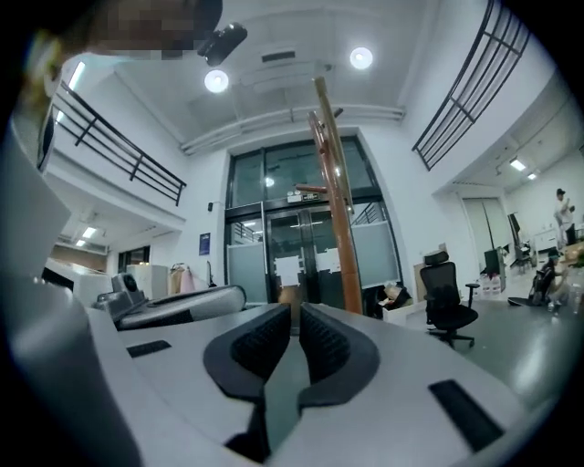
Query: At what distance from the camera does the spot at (256, 207) appear (m)?
Result: 3.13
Query: What's the camera-distance offset of the spot at (304, 146) beyond the pole @ (338, 211) (m)?
Result: 3.33
